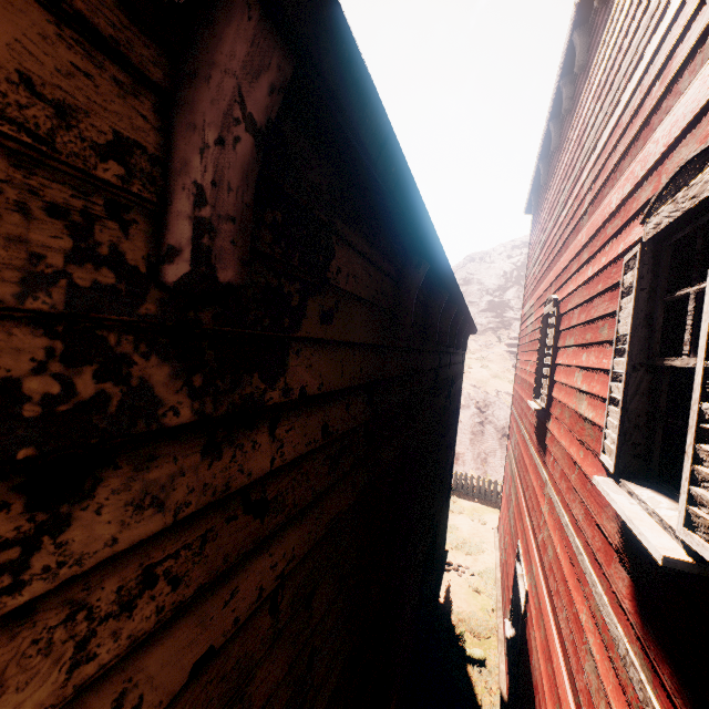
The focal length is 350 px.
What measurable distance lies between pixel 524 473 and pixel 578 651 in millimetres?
4160

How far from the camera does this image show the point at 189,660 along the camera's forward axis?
0.85 meters

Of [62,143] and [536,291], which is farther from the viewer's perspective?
[536,291]

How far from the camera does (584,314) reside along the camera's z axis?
11.4 ft

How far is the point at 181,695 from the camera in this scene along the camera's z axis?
0.86 m

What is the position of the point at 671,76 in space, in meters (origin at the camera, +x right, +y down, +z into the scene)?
(1.83, -1.60, 2.05)

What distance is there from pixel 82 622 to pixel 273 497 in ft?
1.89

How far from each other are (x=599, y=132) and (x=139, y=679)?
16.6ft

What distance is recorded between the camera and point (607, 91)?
3.49 meters

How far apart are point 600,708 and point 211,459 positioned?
288 centimetres

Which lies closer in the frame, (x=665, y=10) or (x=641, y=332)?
(x=641, y=332)

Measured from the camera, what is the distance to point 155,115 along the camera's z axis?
64 cm

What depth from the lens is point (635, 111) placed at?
263 cm

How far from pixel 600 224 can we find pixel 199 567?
12.7 feet

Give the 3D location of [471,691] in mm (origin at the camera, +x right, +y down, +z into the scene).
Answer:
(2265, 6538, 6871)

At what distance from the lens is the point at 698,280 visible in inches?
64.9

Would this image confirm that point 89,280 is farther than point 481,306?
No

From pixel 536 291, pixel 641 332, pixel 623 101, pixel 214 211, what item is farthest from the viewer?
pixel 536 291

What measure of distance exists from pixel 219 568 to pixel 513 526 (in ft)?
26.2

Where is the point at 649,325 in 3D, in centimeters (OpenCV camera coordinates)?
(168, -17, 202)

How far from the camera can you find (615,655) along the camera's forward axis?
1990mm

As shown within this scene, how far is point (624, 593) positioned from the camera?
6.45ft

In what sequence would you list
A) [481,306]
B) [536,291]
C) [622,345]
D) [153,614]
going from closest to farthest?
1. [153,614]
2. [622,345]
3. [536,291]
4. [481,306]
